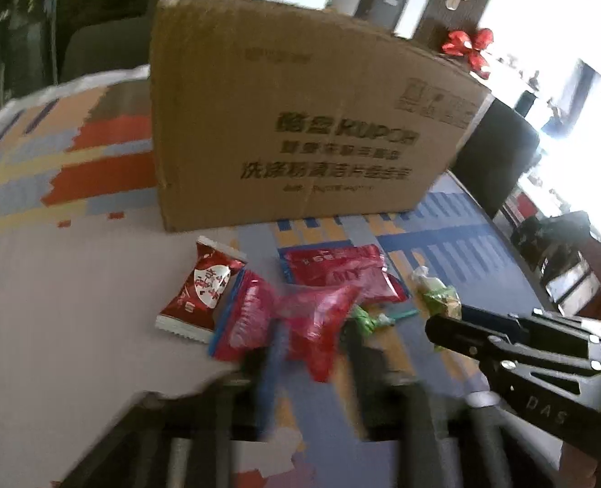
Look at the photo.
Between the red-and-white sachet at (202, 295) and the pink packet at (318, 324), the distance is 6.5 centimeters.
Between the surface at (538, 347) and the surface at (345, 214), the distance is 18.3 centimeters.
Between the surface at (388, 161) and the surface at (291, 248), the distance is 9.6 centimeters.
Between the surface at (424, 285) and the surface at (274, 430), the distance is 15.1 centimeters.
The distance between the lens and the surface at (274, 430) is 12.2 centimeters.
Of the surface at (424, 285) and the red-and-white sachet at (202, 295), the shallower in depth is the red-and-white sachet at (202, 295).
Depth comparison of the pink packet at (318, 324) and the surface at (388, 161): the farther is the surface at (388, 161).
The range from the camera to the surface at (329, 447) is 12.0 centimeters.
